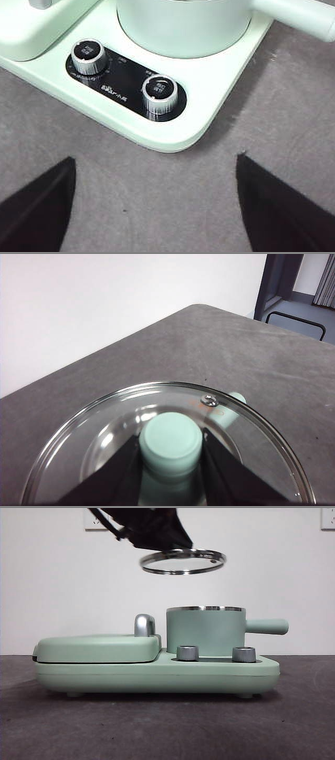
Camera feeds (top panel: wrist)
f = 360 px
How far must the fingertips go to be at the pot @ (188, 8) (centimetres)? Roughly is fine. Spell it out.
Twenty-two centimetres.
